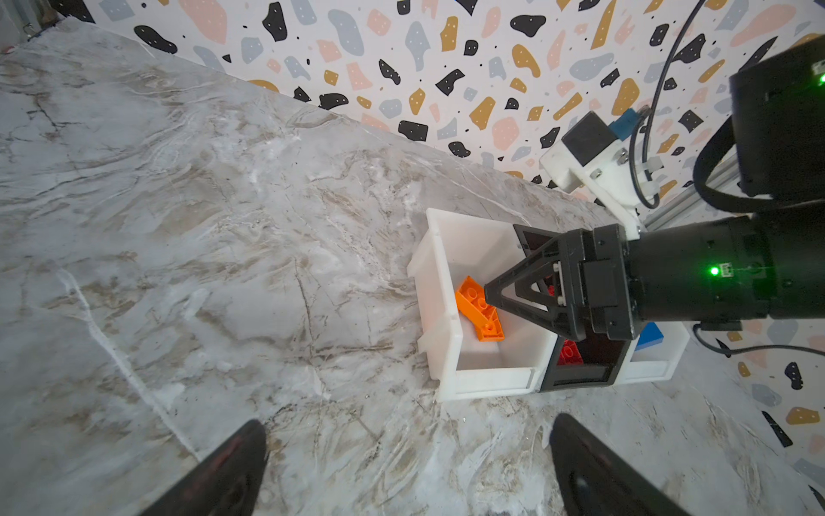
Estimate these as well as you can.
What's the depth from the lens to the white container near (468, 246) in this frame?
0.375 m.
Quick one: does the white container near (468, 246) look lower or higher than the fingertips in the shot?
Higher.
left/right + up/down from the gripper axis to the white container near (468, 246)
Right: 0.085 m; down: 0.052 m.
